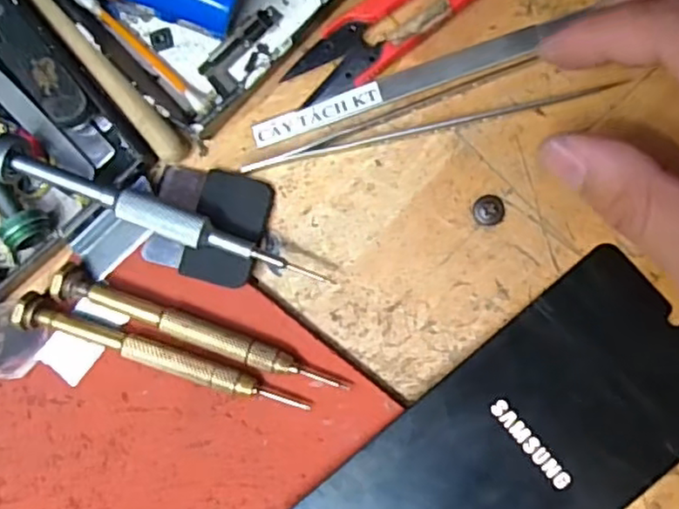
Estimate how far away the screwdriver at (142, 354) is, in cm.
23.4
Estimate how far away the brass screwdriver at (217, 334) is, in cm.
23.3
